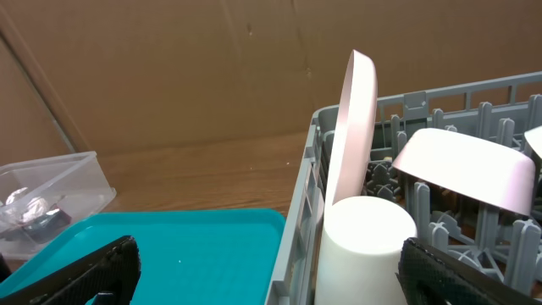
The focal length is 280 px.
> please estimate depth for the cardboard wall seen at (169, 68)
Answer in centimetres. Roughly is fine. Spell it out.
sixty-eight centimetres
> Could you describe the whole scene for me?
A grey plastic rack holding pale pink and white dishes stands on a wooden surface, next to a flat teal item and a clear plastic container with a few things inside. A plain brown panel fills the background, and dark gripper fingers show at the bottom edge.
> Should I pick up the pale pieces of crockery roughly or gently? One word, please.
Gently
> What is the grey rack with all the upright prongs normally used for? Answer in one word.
Drying
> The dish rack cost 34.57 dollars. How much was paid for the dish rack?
34.57 dollars
